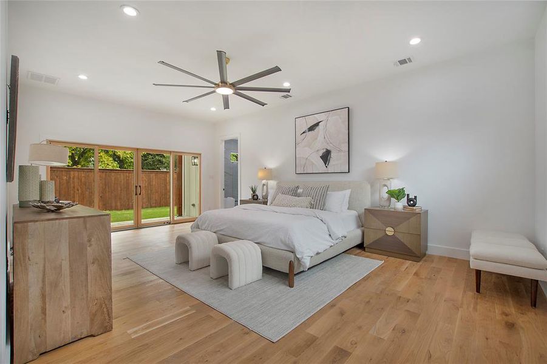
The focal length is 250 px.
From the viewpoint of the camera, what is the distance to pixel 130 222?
6176 mm

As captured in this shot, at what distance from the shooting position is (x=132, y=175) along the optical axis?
6.18 metres

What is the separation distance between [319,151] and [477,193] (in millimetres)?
2674

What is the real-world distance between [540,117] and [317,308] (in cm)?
329

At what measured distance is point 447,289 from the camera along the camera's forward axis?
8.77ft

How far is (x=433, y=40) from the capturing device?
3.20m

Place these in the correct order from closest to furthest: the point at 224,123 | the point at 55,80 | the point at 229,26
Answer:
the point at 229,26 → the point at 55,80 → the point at 224,123

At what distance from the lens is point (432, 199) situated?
154 inches

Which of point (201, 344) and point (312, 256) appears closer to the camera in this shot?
point (201, 344)

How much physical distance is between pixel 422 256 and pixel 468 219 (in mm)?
831

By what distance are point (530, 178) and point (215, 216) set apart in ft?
14.0

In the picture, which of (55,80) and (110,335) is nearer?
(110,335)

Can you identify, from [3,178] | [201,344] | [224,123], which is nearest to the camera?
[3,178]

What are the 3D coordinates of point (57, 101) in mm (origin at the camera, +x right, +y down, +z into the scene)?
(-4325, -1622, 5035)

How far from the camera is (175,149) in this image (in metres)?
6.90

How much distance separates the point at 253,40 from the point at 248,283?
2.93 meters

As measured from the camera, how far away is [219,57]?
9.23ft

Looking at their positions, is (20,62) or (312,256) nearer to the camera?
(312,256)

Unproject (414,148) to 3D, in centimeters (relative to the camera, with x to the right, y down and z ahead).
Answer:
(229, -55, 407)

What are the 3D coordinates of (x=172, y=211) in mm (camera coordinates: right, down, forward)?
(-2731, 793, 6777)

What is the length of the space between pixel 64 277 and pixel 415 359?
2.45 meters

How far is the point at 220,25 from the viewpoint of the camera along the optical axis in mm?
2877

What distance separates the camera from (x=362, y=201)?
4.45m
